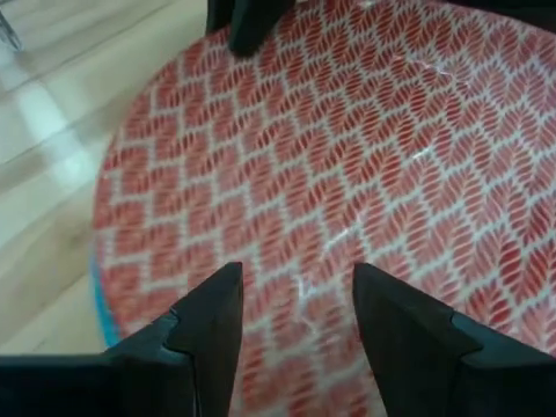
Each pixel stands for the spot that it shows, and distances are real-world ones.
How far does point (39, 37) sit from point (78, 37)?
28mm

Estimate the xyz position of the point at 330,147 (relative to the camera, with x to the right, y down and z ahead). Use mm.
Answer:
(23, -27, 169)

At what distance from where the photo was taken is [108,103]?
0.20 meters

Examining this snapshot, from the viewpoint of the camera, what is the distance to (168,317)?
0.07 m

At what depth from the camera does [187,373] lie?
5.1 cm

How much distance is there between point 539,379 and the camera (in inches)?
1.76

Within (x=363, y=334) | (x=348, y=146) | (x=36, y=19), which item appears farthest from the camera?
(x=36, y=19)

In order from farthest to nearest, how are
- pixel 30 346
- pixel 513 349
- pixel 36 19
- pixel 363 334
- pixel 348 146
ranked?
pixel 36 19, pixel 348 146, pixel 30 346, pixel 363 334, pixel 513 349

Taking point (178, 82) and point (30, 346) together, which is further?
point (178, 82)

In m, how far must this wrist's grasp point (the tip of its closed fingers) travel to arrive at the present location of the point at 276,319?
0.03

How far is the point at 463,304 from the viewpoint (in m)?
0.13

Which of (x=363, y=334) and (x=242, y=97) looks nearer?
(x=363, y=334)

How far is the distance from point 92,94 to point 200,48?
0.251ft

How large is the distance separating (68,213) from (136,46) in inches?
4.98

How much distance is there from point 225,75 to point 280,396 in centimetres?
13.9

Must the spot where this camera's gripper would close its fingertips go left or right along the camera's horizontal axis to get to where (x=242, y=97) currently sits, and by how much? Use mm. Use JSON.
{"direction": "left", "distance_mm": 23}

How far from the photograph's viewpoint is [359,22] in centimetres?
18.4

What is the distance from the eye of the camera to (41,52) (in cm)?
23.6

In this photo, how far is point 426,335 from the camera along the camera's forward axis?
68 millimetres

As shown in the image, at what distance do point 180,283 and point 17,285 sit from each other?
0.223 feet

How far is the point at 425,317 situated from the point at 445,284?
73 millimetres

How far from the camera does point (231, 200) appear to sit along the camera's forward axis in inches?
6.16

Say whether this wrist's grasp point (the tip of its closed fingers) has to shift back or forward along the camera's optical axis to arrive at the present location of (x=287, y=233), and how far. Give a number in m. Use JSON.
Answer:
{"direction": "forward", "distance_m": 0.039}

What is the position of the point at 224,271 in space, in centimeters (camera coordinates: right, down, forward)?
(-1.4, 1.6, 9.6)

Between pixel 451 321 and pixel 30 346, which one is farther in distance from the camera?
pixel 30 346

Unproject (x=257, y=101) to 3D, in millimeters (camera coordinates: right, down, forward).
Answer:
(-10, -51, 178)

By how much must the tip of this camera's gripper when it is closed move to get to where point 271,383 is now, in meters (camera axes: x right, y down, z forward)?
(-0.008, 0.036, 0.009)
